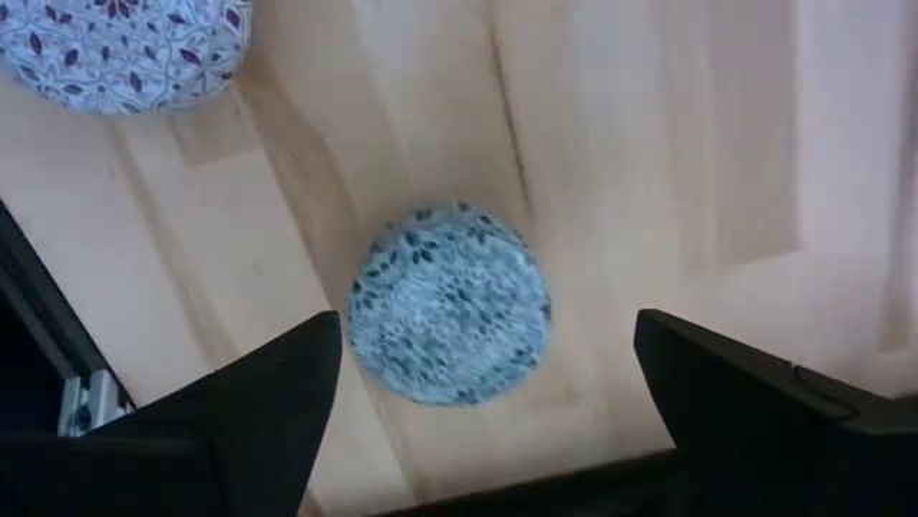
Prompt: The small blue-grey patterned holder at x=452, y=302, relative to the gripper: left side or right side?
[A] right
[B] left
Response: B

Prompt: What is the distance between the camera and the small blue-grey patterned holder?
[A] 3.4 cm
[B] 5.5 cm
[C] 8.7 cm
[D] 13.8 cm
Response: D

